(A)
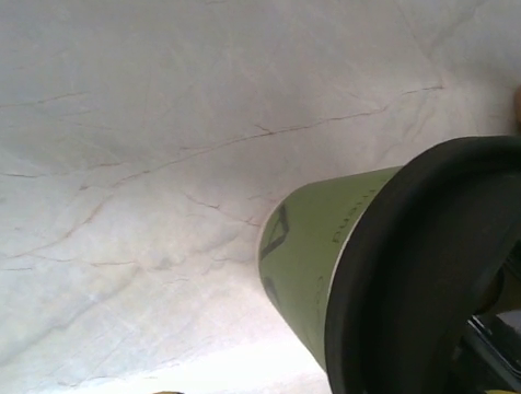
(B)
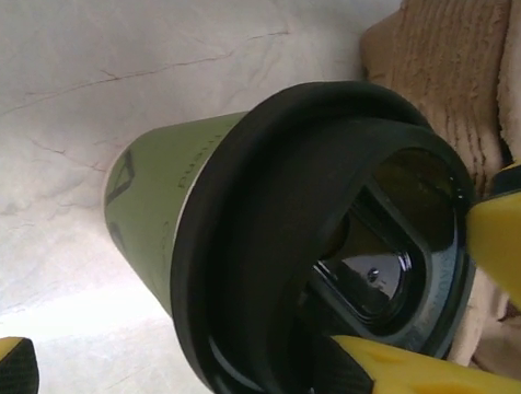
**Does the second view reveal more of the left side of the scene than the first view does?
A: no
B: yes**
A

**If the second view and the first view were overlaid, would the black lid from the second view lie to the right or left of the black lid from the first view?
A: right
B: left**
B

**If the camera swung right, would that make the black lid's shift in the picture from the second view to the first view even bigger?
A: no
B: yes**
A

